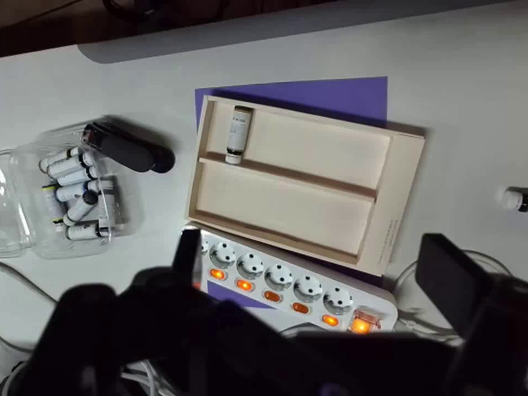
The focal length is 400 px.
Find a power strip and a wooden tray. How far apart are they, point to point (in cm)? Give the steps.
Power strip: pixel (254, 275), depth ≈ 56.9 cm
Wooden tray: pixel (311, 197), depth ≈ 55.7 cm
Difference in the image plane ≈ 13.5 cm
Depth difference = 56.9 - 55.7 = 1.2 cm
Straight-line distance = sqrt(difference in the image plane^2 + depth difference^2) = sqrt(13.5^2 + 1.2^2) = 13.6 cm
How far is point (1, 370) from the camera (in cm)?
78.1
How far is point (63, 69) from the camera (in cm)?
62.3
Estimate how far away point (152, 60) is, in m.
0.585
